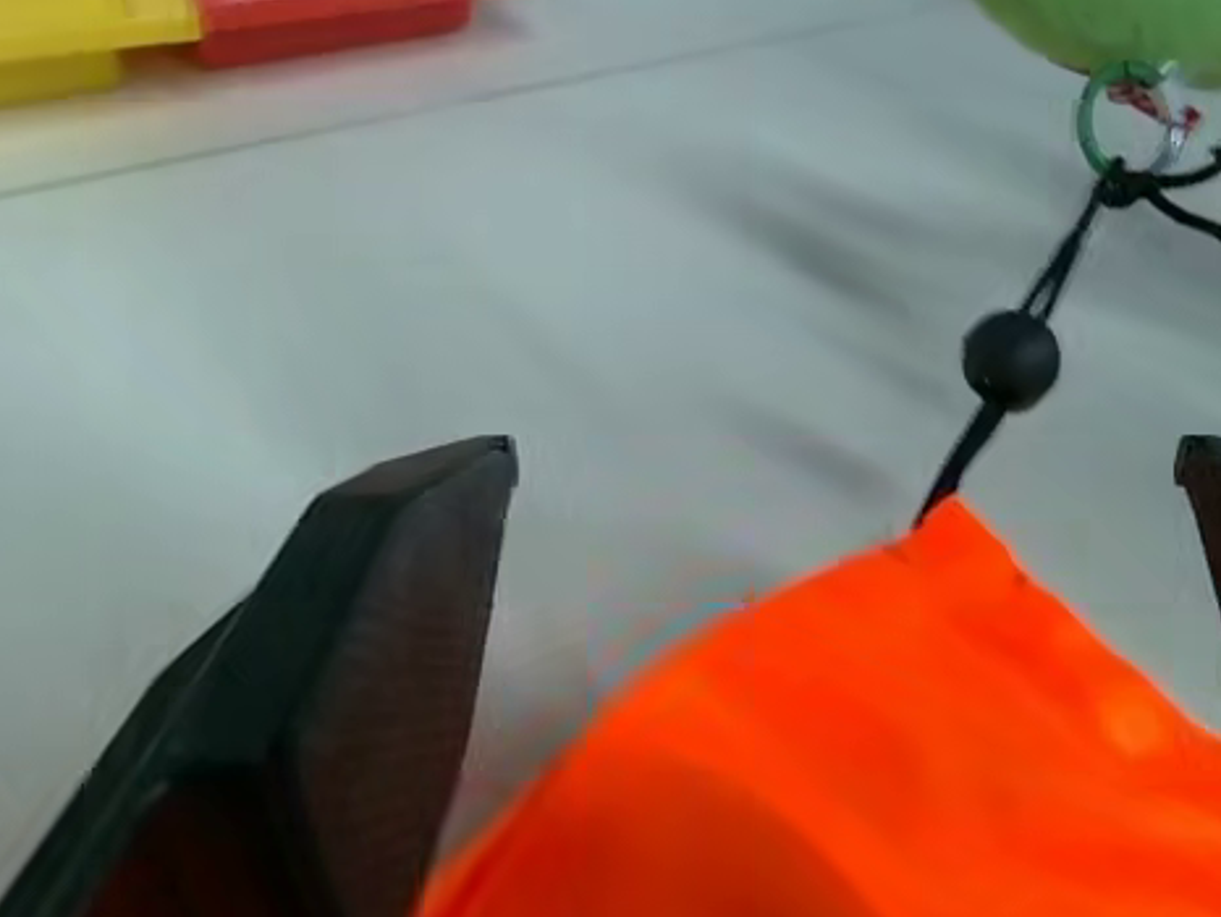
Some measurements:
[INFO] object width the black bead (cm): 1.6
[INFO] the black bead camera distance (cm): 17.3
